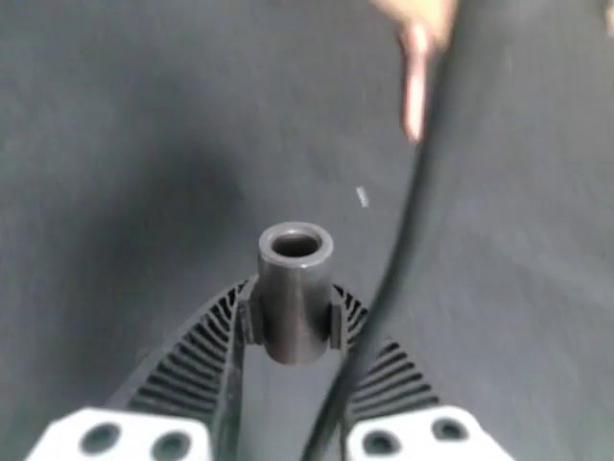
Given the spot at pixel (55, 42) and the short dark grey tubular sleeve at (295, 289), return the one closer to the camera.
Answer: Measured from the camera, the closer of the spot at pixel (55, 42) and the short dark grey tubular sleeve at (295, 289) is the short dark grey tubular sleeve at (295, 289).
Quick one: depth of the spot at pixel (177, 339)? Roughly is fine.
Answer: Seen from the camera, the spot at pixel (177, 339) lies at a depth of 10 cm.
At what distance from the camera does the spot at pixel (525, 137) appear? Roughly is fine.
Answer: In camera coordinates, the spot at pixel (525, 137) has a depth of 27 cm.
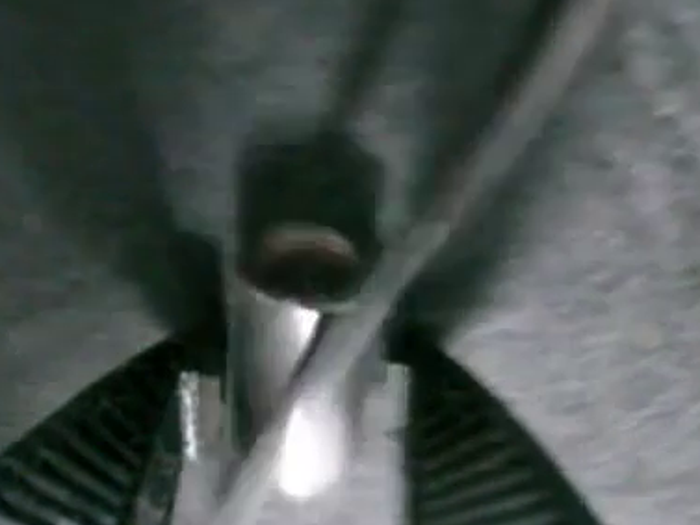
Quick one: depth of the spot at pixel (374, 84)? Roughly is fine.
Answer: Seen from the camera, the spot at pixel (374, 84) lies at a depth of 10 cm.
At what distance from the camera does the spot at pixel (433, 485) appear? Roughly is fine.
Answer: In camera coordinates, the spot at pixel (433, 485) has a depth of 10 cm.
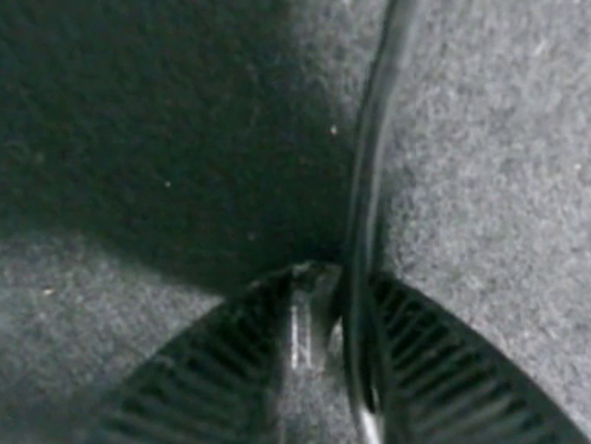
Quick one: depth of the spot at pixel (166, 255)? Roughly is fine.
Answer: Seen from the camera, the spot at pixel (166, 255) lies at a depth of 13 cm.
At what distance from the camera does the spot at pixel (590, 68) appear? Roughly is fine.
Answer: In camera coordinates, the spot at pixel (590, 68) has a depth of 11 cm.
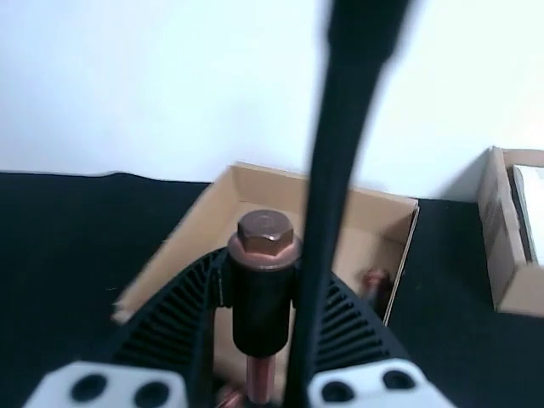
Quick one: depth of the black cylindrical sleeve at (262, 319)? Roughly is fine.
Answer: Seen from the camera, the black cylindrical sleeve at (262, 319) lies at a depth of 12 cm.
At what distance from the camera does the copper hex-head bolt at (265, 234) appear? Roughly is fine.
Answer: In camera coordinates, the copper hex-head bolt at (265, 234) has a depth of 11 cm.
